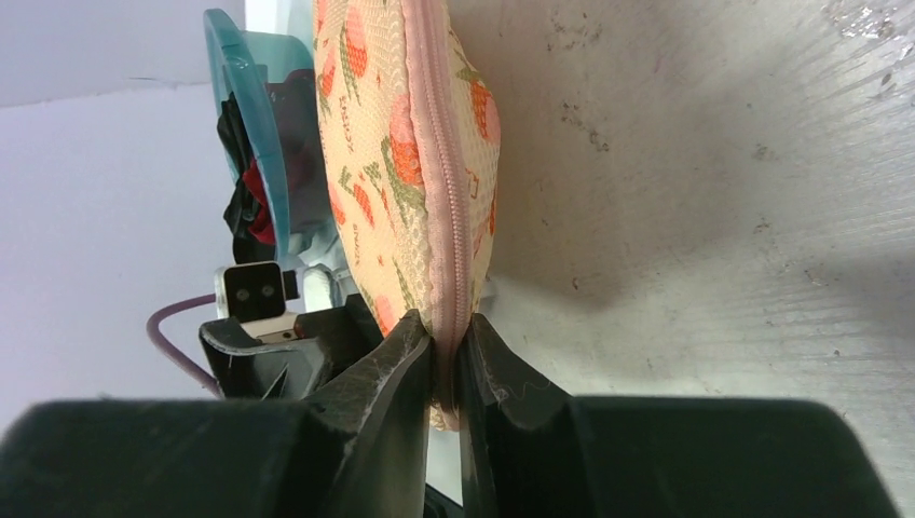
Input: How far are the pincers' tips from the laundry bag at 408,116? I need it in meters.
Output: 0.06 meters.
